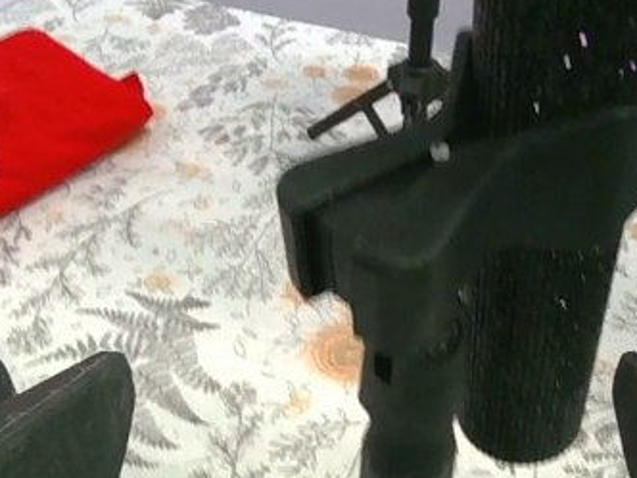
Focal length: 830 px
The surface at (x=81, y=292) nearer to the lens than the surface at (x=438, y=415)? no
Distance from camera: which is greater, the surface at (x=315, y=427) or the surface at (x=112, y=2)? surface at (x=112, y=2)
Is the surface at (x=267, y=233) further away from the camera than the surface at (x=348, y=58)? no
